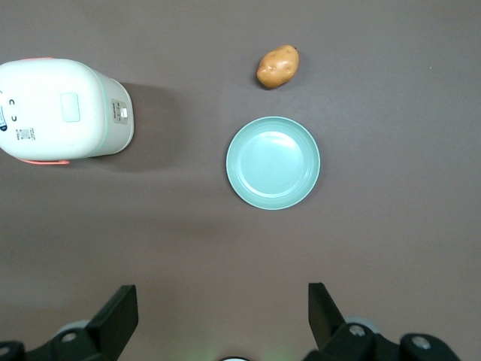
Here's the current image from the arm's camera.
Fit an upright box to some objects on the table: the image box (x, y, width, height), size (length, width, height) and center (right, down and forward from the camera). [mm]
- turquoise plate: [226, 117, 95, 93]; [194, 194, 20]; [70, -36, 628] mm

